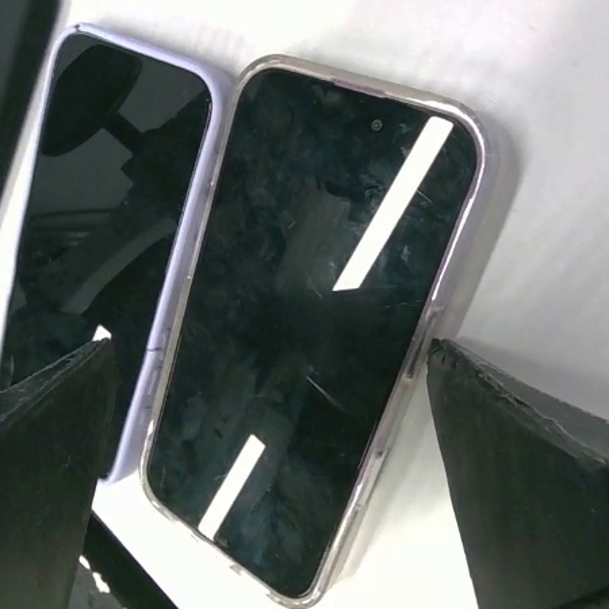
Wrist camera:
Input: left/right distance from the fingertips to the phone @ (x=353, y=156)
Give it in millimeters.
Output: Right by 21 millimetres.
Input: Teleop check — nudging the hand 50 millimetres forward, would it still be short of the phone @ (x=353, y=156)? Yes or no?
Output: No.
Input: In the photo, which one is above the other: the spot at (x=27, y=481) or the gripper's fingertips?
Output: The gripper's fingertips.
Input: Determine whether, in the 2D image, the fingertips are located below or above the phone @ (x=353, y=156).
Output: Below.
